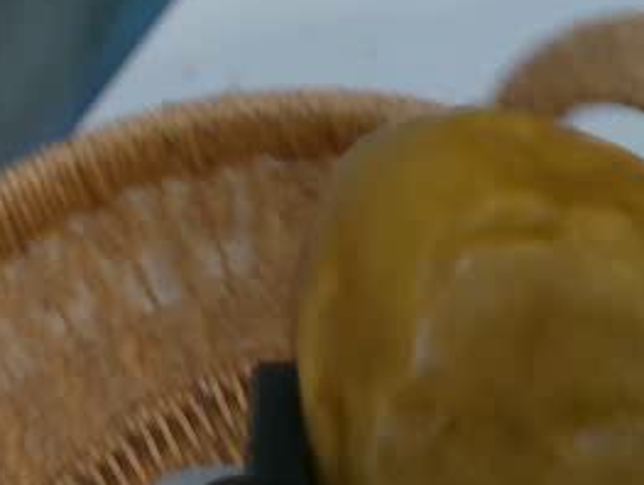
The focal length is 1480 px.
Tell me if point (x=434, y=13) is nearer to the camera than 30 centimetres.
No
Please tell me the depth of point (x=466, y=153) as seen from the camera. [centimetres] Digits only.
15.9
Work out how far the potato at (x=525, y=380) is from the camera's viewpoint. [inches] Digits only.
5.8
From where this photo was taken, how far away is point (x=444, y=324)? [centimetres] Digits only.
14.5
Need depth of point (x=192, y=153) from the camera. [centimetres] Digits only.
38.6
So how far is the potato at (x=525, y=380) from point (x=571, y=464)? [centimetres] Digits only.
0.9
